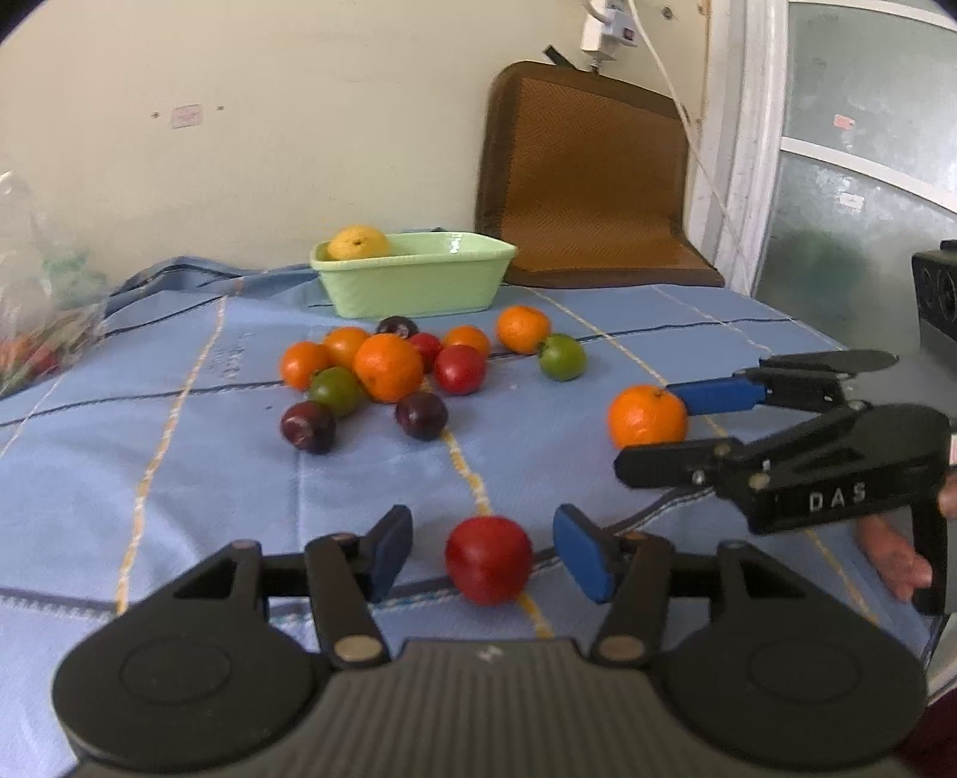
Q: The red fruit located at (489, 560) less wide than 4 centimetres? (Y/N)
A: Y
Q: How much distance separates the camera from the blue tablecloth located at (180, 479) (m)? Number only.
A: 0.174
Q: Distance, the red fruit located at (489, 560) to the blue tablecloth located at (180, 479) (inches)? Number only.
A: 6.1
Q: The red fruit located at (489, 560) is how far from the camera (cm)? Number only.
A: 13.0
